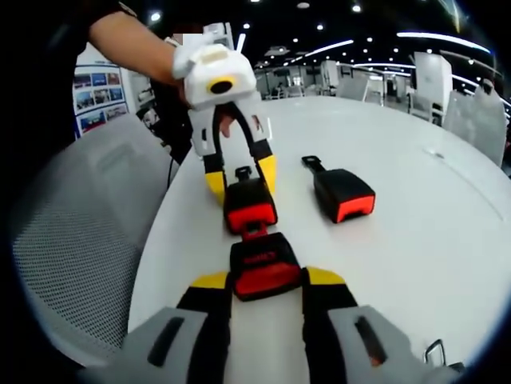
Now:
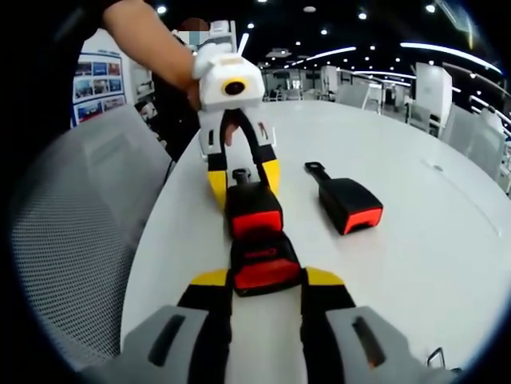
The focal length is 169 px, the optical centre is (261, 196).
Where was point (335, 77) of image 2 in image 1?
[335, 71]
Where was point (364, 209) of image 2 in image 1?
[356, 196]
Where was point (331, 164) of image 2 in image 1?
[328, 157]
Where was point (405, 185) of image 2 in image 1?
[403, 173]
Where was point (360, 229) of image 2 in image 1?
[354, 217]
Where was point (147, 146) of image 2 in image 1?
[151, 152]
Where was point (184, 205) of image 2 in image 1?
[187, 204]
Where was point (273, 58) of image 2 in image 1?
[272, 57]
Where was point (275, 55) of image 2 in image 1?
[274, 53]
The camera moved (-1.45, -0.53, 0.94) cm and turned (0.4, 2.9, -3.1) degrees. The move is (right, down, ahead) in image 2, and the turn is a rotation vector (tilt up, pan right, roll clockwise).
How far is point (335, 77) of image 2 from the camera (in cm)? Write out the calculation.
Match in image 1: (335, 71)
Lens distortion: too large to triangulate
Depth: about 463.0 cm
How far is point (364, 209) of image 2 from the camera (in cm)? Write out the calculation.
Match in image 1: (356, 196)
Lens distortion: too large to triangulate
Depth: about 13.5 cm
